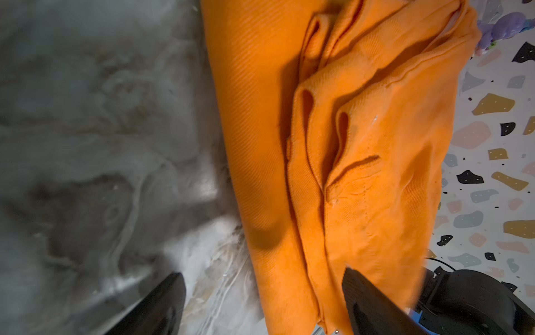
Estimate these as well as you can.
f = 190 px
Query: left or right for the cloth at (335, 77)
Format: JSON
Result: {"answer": "right"}
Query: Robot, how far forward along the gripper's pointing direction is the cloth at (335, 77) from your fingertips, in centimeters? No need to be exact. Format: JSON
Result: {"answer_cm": 4}
